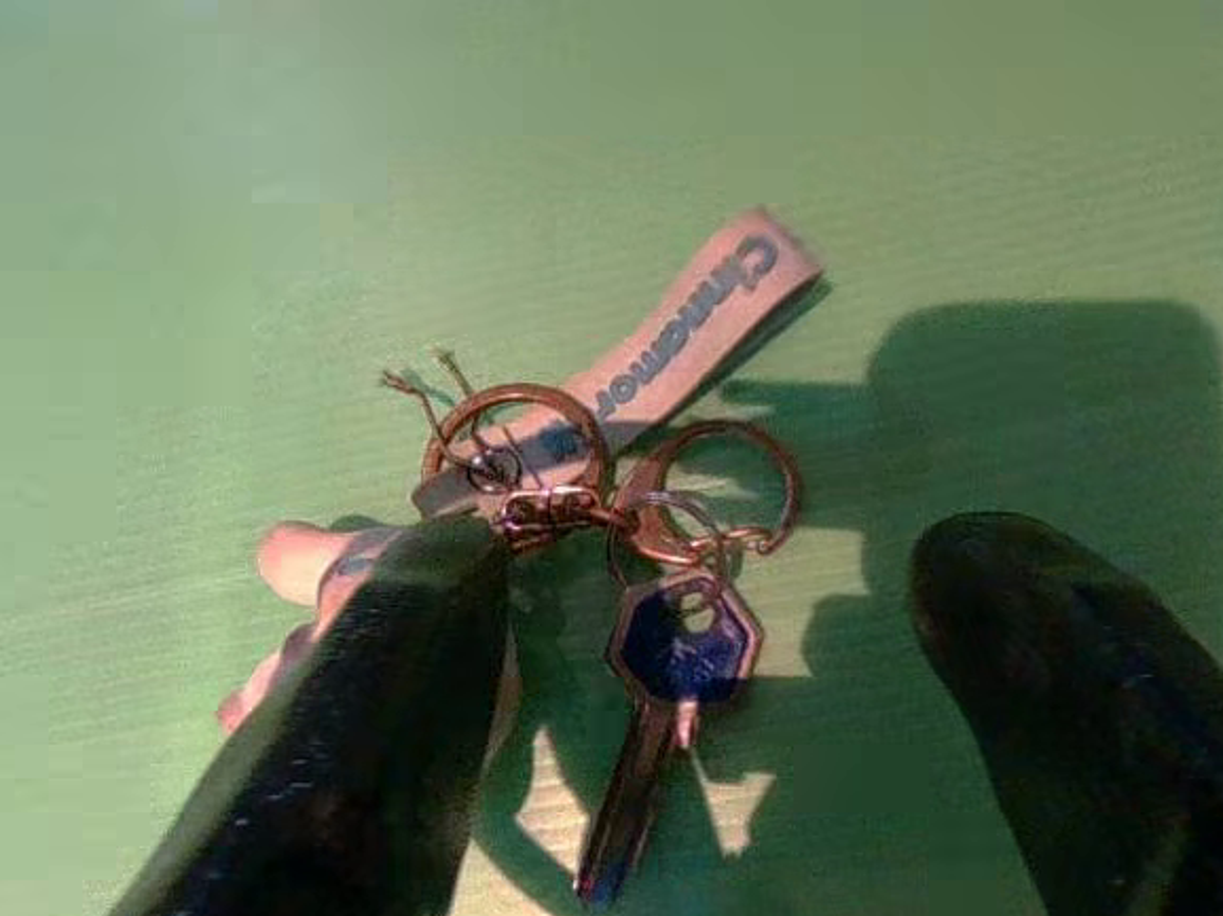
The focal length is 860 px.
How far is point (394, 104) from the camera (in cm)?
13.7
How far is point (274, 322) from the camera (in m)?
0.13
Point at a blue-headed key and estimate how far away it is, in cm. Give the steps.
Pixel: (673, 667)
Edges: (619, 892), (703, 572)
Apparent size = sqrt((703 - 619)**2 + (892 - 572)**2) = 331 px
Physical size ~ 4.2 cm
Depth = focal length * physical size / apparent size = 860 * 4.2 / 331 = 10.9 cm
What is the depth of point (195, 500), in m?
0.13
